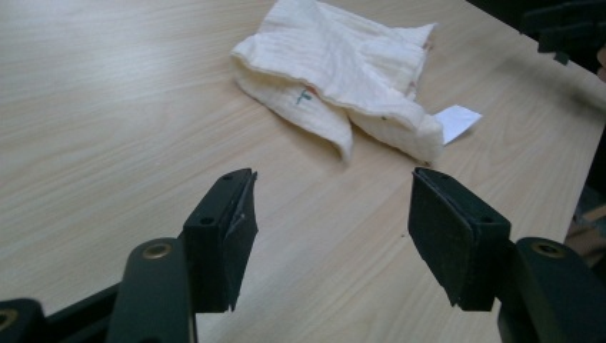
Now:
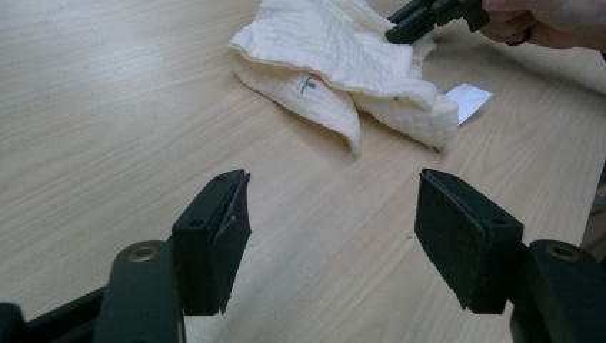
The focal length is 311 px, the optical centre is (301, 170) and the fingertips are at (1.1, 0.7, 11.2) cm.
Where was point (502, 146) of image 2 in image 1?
[489, 163]
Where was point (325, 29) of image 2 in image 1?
[323, 46]
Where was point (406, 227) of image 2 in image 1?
[396, 232]
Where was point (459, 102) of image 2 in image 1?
[446, 123]
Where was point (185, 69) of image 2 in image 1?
[193, 73]
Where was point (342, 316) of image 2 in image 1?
[332, 310]
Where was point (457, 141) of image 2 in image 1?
[446, 156]
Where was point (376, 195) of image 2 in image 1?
[367, 201]
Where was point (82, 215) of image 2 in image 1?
[92, 204]
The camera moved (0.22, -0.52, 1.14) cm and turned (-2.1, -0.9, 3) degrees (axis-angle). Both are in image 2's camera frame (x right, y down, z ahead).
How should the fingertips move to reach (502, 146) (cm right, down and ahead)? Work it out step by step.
In image 1: (489, 163)
Lens distortion: small
With the camera's turn undone = (489, 163) rotated by (2.1, 0.9, -3) degrees = (495, 141)
Parallax in x = 495 - 502 = -7 px, too small to triangulate
Estimated depth ≈ 24.1 cm
Right of the camera ≈ 15.8 cm
Down from the camera ≈ -1.9 cm
From the fingertips = (right, down, depth) - fingertips = (15.8, -1.9, 24.1) - (1.1, 0.7, 11.2) = (14.7, -2.6, 12.9) cm
Is that point where the fingertips would close? no
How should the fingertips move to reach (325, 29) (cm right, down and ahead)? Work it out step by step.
In image 1: (323, 46)
Lens distortion: small
With the camera's turn undone = (323, 46) rotated by (2.1, 0.9, -3) degrees = (321, 31)
Parallax in x = 321 - 325 = -4 px, too small to triangulate
Estimated depth ≈ 22.4 cm
Right of the camera = (x - centre x) · depth / focal length = (325 - 301) · 22.4 / 311 = 1.7 cm
Down from the camera = (y - centre y) · depth / focal length = (29 - 170) · 22.4 / 311 = -10.2 cm
From the fingertips = (right, down, depth) - fingertips = (1.7, -10.2, 22.4) - (1.1, 0.7, 11.2) = (0.6, -10.9, 11.2) cm
Is that point where the fingertips would close? no
